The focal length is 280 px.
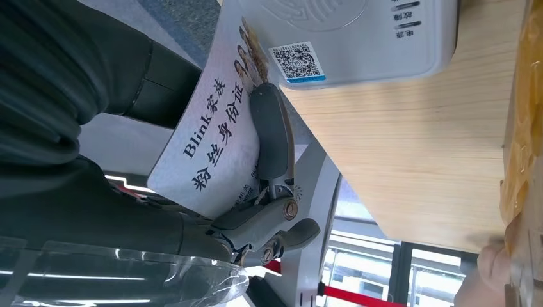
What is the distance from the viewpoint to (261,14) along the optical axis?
10.8cm

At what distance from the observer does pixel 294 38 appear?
11.2 cm

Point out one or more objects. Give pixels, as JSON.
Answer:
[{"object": "ID card", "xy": [211, 133]}]
